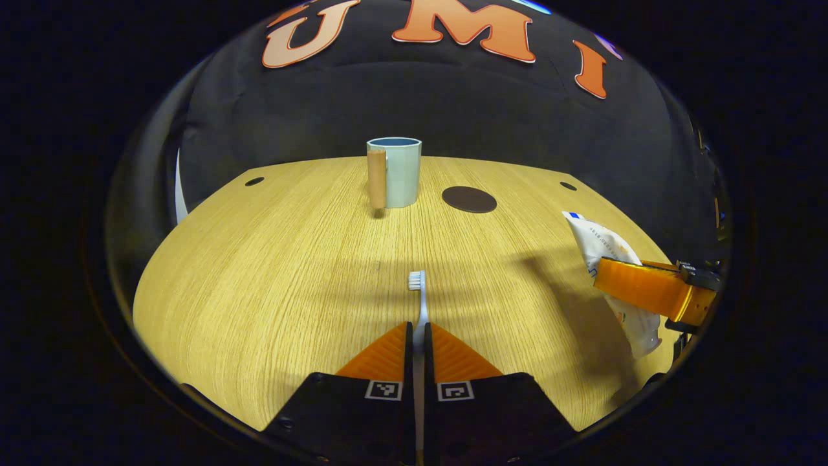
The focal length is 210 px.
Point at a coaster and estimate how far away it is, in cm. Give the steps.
Pixel: (469, 199)
Opposite edges: (441, 194), (497, 204)
Span in pixels = √((497 - 441)² + (204 - 194)²) = 57 px
Physical span ≈ 9.9 cm
Distance = focal length · physical span / span in pixels = 210 · 9.9 / 57 = 36.5 cm
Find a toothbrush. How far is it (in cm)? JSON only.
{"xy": [423, 318], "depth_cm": 15.7}
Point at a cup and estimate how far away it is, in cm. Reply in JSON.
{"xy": [397, 171], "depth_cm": 27.6}
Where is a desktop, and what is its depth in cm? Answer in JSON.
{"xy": [272, 259], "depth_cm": 21.6}
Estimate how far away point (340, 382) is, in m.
0.06
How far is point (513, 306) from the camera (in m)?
0.18
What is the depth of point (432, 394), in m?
0.06
